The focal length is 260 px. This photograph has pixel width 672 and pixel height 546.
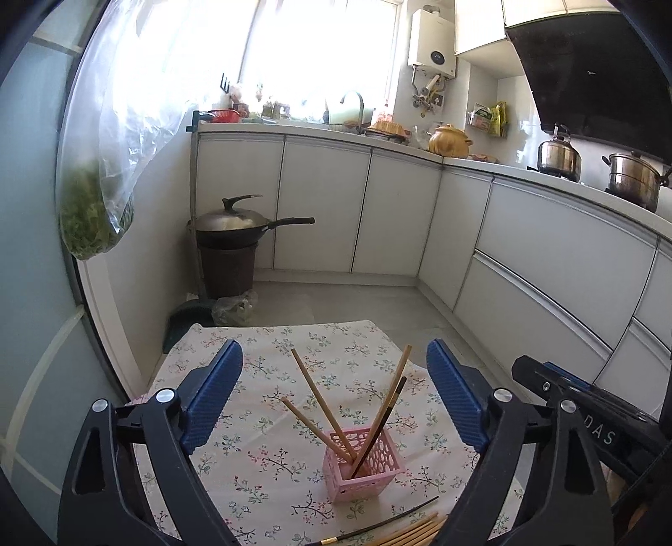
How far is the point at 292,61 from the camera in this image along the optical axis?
134.0cm

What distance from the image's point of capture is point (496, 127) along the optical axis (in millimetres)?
1236

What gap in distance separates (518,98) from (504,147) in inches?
15.37

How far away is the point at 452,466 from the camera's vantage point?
0.988 ft

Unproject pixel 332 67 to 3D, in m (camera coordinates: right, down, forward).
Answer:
(-0.031, -1.461, 1.397)

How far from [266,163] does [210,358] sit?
891mm

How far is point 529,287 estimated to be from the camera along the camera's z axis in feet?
2.311

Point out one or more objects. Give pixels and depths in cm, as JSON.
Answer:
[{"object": "pink perforated square holder", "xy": [367, 468], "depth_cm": 27.3}, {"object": "floral tablecloth", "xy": [269, 454], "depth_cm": 30.7}, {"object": "wok", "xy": [235, 225], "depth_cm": 86.4}]

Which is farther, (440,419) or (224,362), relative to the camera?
(440,419)

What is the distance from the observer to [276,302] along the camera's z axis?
1.183 m

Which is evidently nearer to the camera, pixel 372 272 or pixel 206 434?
pixel 206 434

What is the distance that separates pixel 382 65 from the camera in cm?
142.5

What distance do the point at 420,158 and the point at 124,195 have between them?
1.278m

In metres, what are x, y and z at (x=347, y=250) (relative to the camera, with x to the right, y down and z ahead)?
(0.059, -0.122, 1.323)

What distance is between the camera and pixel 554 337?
0.578m

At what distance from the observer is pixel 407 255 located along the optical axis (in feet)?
4.596

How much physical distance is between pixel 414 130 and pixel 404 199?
64.6cm

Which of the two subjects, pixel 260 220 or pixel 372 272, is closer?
pixel 260 220
